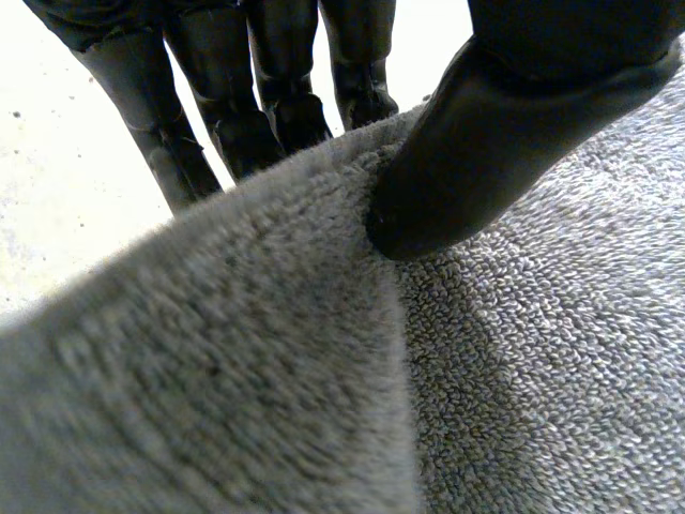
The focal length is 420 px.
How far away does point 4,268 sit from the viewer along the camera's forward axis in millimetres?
490

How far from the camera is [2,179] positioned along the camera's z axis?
50.1cm
